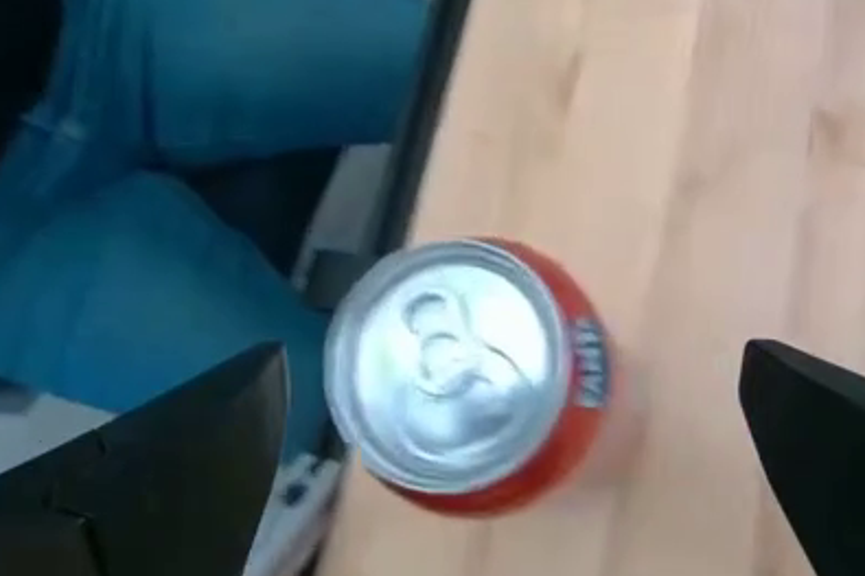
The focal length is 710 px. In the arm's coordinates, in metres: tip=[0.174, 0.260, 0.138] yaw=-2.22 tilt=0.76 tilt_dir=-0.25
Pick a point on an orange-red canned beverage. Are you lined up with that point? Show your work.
Orange-red canned beverage: at (474, 382)
Where the gripper would land, going straight down: (571, 390)
Error right in the image ≈ -0.020 m
Error up in the image ≈ 0.001 m
Image right, in the arm's axes = (cos(yaw), sin(yaw)) = (cos(-2.22), sin(-2.22)) = (-0.605, -0.797)
Image up, in the arm's axes = (-sin(yaw), cos(yaw)) = (0.797, -0.605)
Move = error right × image right + error up × image up = -0.020 × (-0.605, -0.797) + 0.001 × (0.797, -0.605) = (0.013, 0.015) m
Target = tip + move = (0.174, 0.260) + (0.013, 0.015) = (0.187, 0.275) m
Distance to move = √(0.013² + 0.015²) = 0.01985 m
Lined up (within 0.02 m)? 0.01985 < 0.02, so yes
